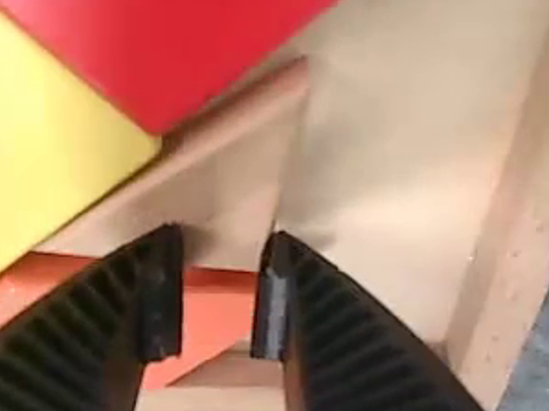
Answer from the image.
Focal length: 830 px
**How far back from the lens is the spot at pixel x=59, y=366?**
about 9.6 centimeters

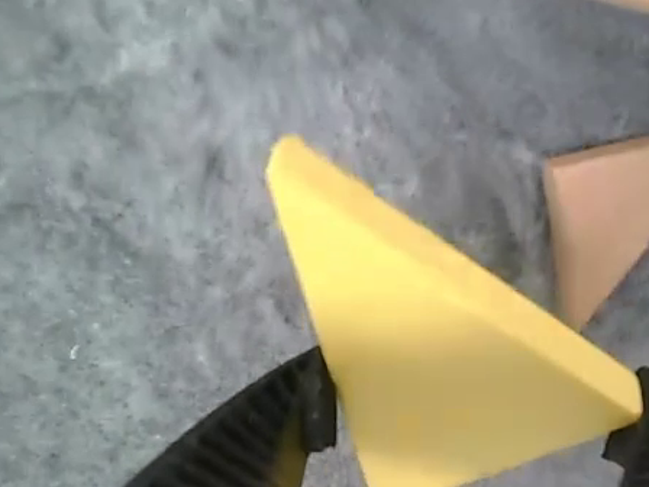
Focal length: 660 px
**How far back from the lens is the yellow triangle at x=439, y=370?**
about 10.9 centimeters

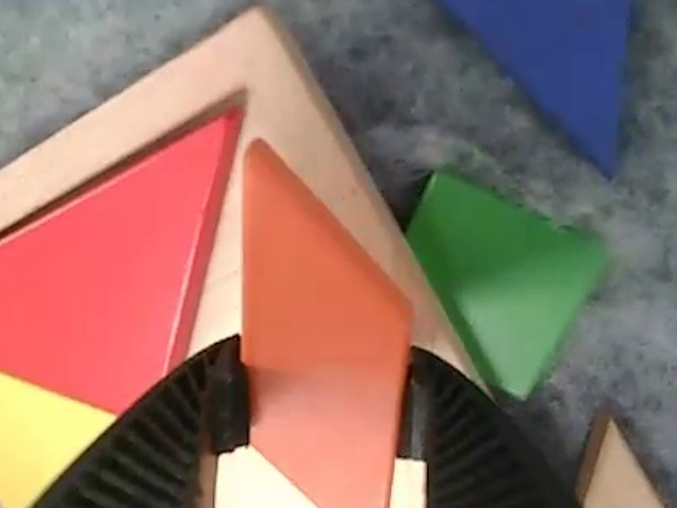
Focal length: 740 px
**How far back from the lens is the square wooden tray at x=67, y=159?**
about 14.6 centimeters

